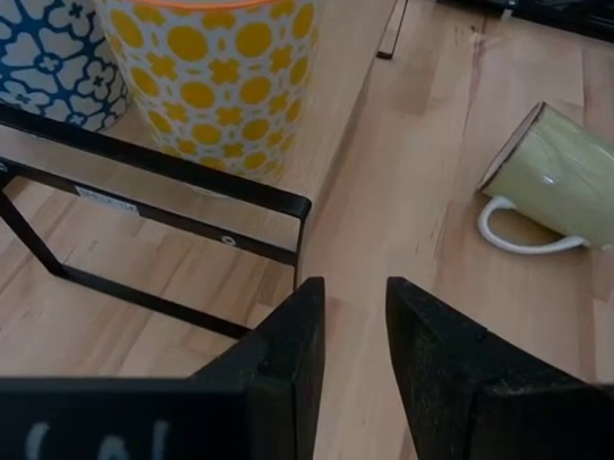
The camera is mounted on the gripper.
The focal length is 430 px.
Pointing the fingers straight at the blue-patterned mug seen at 17,32 calls for a shift of 13 centimeters left and 7 centimeters up.
Along the tool axis, the blue-patterned mug seen at 17,32 sits beyond the tool tip by 9 centimeters.
To line up with the handle seen at 501,202, the gripper must shift right.
The remaining forward travel before the fingers are even with the handle seen at 501,202 is 27 centimeters.
